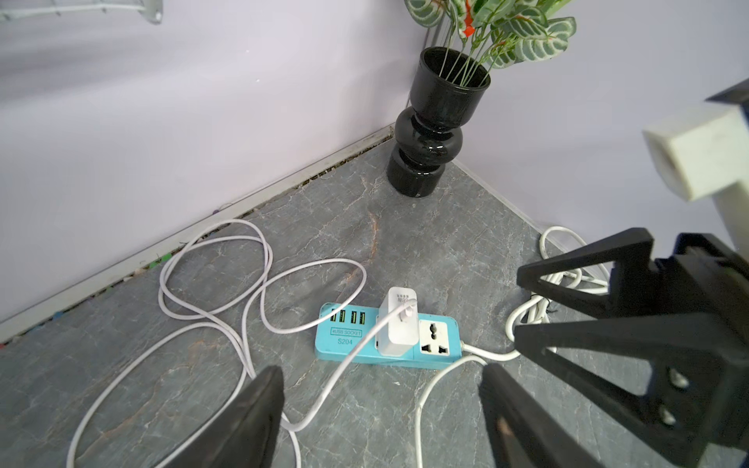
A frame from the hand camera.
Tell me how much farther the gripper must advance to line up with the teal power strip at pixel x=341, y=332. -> about 0.138m
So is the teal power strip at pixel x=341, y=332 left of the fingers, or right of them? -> left
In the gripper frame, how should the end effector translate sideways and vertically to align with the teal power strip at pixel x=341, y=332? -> left: 0.036m, then down: 0.125m
